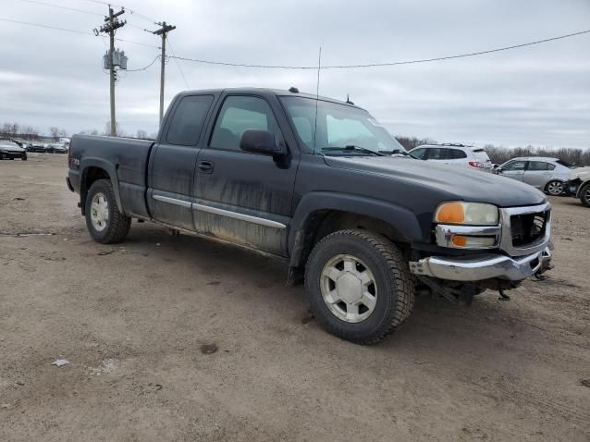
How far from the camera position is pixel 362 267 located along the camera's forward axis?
10.9 feet

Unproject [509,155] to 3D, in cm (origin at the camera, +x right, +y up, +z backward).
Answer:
(2245, 684, -4728)

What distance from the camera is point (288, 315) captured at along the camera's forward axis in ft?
12.5

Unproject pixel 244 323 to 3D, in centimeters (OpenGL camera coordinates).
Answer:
(-40, -82, -361)

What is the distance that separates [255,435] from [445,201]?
1.78 m

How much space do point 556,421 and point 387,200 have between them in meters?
1.61

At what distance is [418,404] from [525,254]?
1330mm

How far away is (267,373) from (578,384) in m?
2.00

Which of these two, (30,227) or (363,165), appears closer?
(363,165)

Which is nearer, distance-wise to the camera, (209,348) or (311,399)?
(311,399)

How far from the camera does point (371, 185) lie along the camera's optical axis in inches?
126

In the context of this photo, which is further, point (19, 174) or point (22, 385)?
point (19, 174)

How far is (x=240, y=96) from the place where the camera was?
170 inches

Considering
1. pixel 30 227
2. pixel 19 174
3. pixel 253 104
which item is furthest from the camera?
pixel 19 174

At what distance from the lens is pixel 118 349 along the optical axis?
307cm

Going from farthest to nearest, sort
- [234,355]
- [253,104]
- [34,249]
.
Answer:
1. [34,249]
2. [253,104]
3. [234,355]

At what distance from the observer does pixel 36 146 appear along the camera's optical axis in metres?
53.5

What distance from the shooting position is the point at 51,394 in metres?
2.50

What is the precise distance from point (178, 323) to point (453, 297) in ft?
6.83

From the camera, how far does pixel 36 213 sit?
26.3 ft

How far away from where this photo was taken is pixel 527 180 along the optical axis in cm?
1705

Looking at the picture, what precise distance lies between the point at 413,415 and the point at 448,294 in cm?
96

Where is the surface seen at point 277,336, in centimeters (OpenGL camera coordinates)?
(-13, -87, -340)
